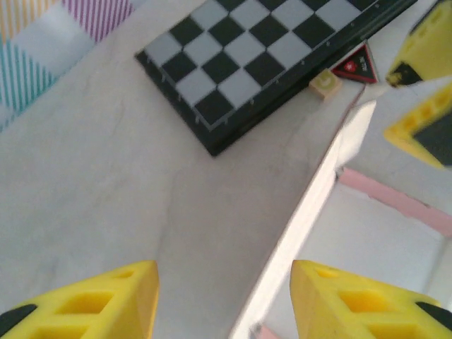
The span of the small wooden cube from edge to edge is 32mm.
From the viewpoint of this photo, the small wooden cube is 353mm away.
Straight-line distance, the small wooden cube near (325, 84) to the chequered board near (236, 54): 121mm.
